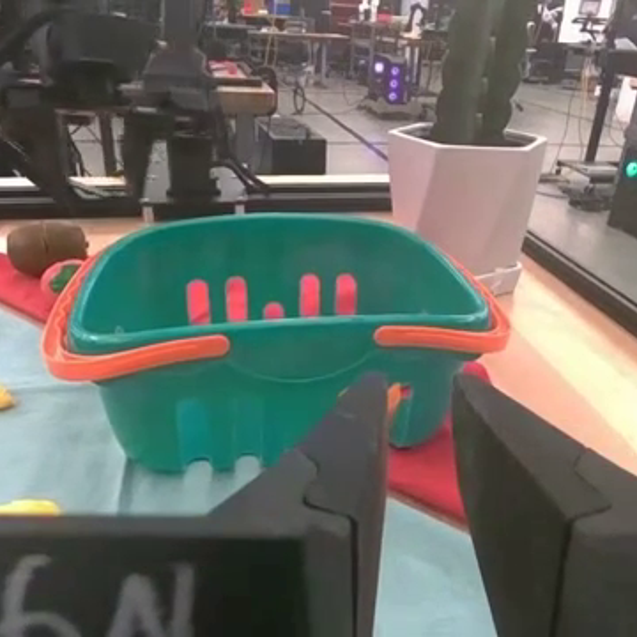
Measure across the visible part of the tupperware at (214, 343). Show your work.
Real size ≈ 22.6 cm
Edges: (48, 360), (501, 315)
Size in pixels = √((501 − 48)² + (360 − 315)²) = 455 px
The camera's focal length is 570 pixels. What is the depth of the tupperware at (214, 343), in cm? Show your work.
Distance = focal length × real size ÷ size in pixels = 570 × 22.6 ÷ 455 = 28.3 cm
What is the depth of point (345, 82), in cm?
449.2
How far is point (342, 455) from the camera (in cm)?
7.2
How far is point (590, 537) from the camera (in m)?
0.055
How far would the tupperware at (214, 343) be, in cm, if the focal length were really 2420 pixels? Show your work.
Distance = focal length × real size ÷ size in pixels = 2420 × 22.6 ÷ 455 = 120.2 cm
